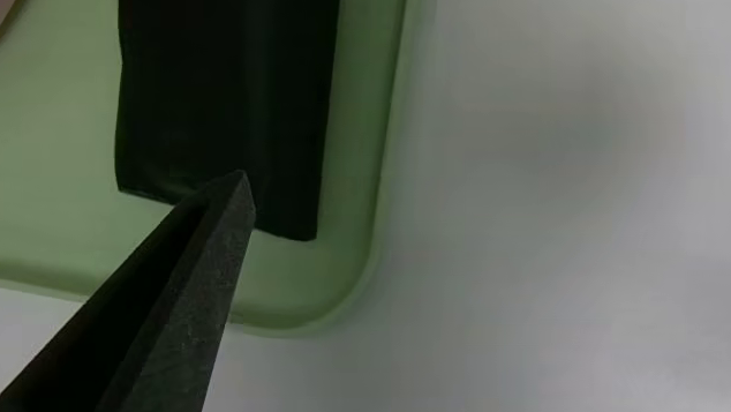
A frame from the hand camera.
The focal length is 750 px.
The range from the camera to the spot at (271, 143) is 0.228 m.
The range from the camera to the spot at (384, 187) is 0.248 m.
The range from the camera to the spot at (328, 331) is 0.258 m.
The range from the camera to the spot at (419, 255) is 0.249 m.
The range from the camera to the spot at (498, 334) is 0.243 m.
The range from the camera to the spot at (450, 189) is 0.247 m.
